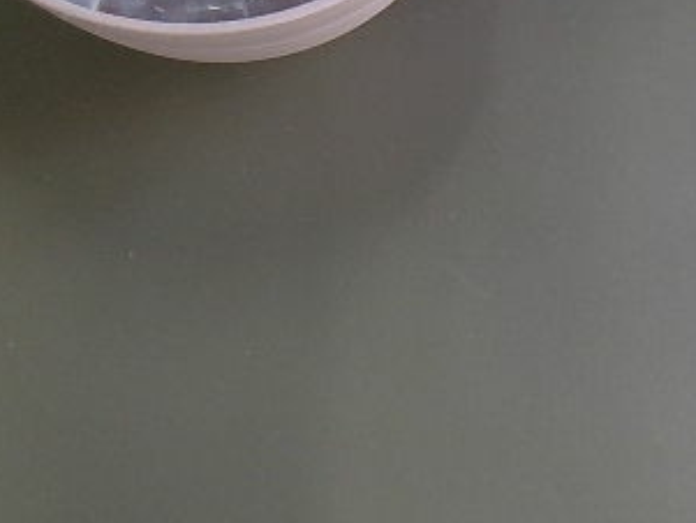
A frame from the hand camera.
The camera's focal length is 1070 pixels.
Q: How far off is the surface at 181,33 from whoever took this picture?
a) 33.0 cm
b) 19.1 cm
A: a) 33.0 cm
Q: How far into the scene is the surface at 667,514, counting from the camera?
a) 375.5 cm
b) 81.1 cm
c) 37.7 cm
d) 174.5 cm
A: c) 37.7 cm
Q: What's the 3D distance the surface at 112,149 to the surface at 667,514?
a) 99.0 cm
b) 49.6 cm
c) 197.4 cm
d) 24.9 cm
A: d) 24.9 cm
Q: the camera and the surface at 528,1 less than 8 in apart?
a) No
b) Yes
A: a) No
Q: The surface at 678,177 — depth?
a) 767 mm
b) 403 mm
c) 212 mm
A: b) 403 mm
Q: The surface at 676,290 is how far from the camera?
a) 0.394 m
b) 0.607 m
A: a) 0.394 m
